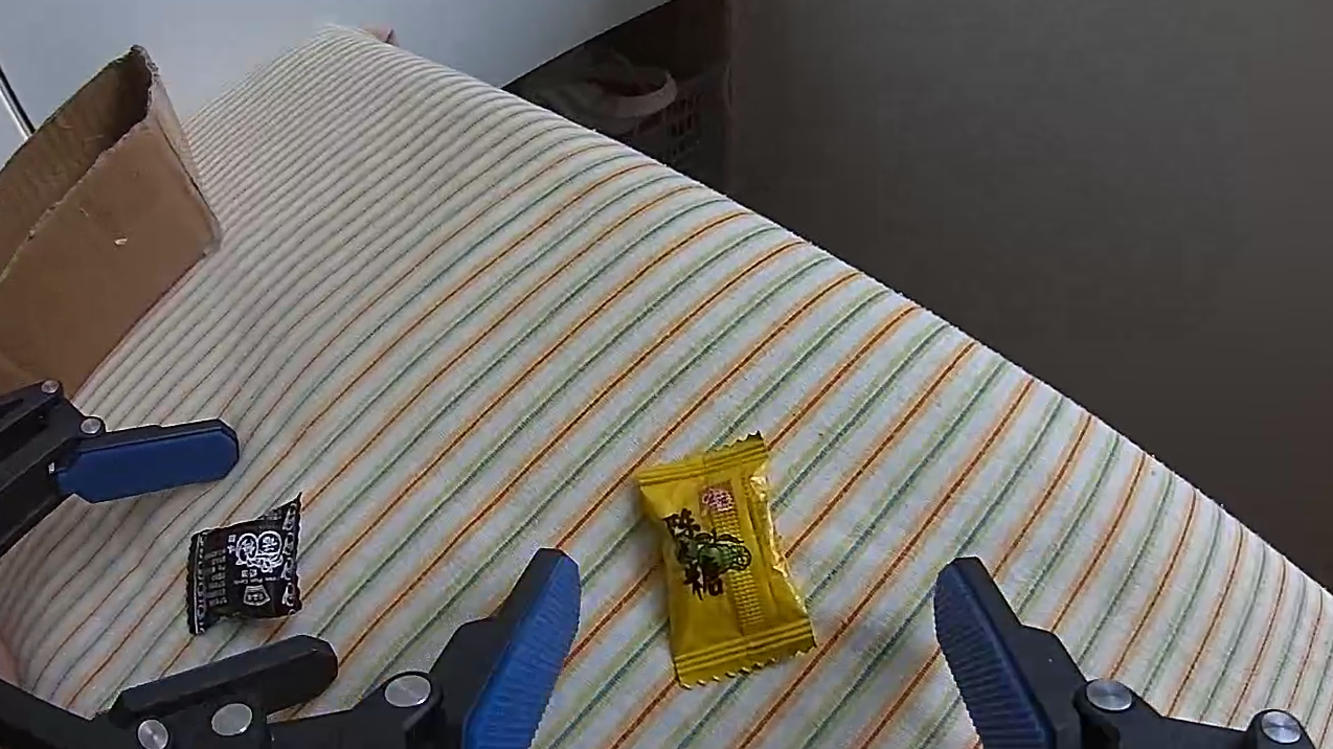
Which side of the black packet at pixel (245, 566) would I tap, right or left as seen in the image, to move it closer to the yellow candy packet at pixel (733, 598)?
Left.
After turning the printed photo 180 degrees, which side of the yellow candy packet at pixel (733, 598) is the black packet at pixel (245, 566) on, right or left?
Right.
